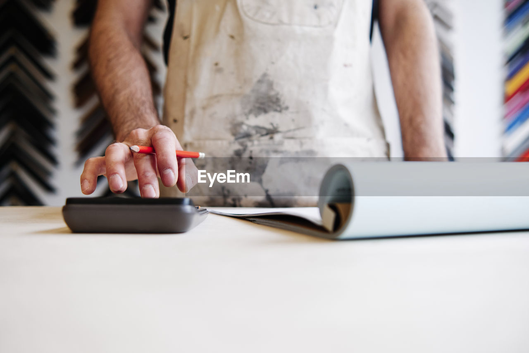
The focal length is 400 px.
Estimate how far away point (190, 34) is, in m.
0.716
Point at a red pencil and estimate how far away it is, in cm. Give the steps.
Pixel: (177, 152)
Endpoints: (129, 147), (205, 156)
Size in the image = √((205 − 129)² + (156 − 147)²) = 77 px
Actual size ≈ 8.8 cm
Distance = focal length × actual size ÷ size in the image = 400 × 8.8 ÷ 77 = 45.7 cm
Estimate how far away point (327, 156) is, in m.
0.668
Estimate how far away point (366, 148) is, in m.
0.711
